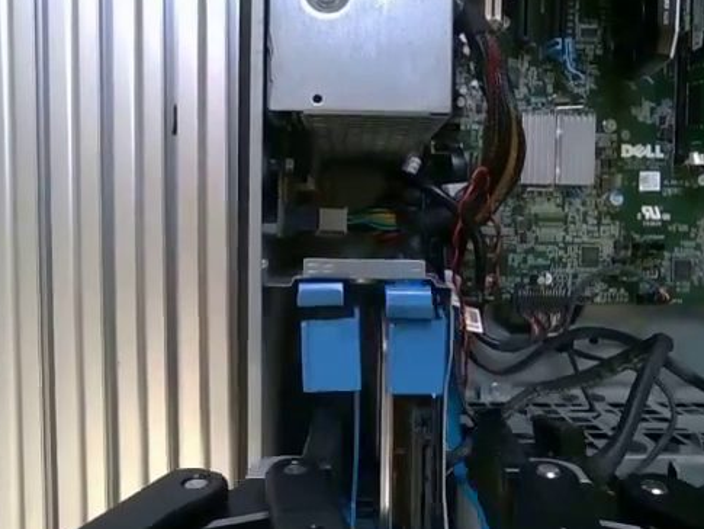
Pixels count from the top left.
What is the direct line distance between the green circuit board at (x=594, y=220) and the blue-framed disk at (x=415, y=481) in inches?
They're about 8.3in apart.
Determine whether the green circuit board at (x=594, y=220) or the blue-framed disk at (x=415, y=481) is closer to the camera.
The blue-framed disk is closer.
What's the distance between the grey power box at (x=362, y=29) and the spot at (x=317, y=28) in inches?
It comes to 0.6in.
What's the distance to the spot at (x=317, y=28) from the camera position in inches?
The camera is 7.6in from the spot at (x=317, y=28).
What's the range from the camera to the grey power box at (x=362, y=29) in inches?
About 7.6in from the camera.
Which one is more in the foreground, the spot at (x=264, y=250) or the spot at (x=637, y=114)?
The spot at (x=264, y=250), it seems.
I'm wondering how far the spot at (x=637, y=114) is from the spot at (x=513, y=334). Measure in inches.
roughly 6.1in
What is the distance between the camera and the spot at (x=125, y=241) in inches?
The spot at (x=125, y=241) sits about 13.9in away.
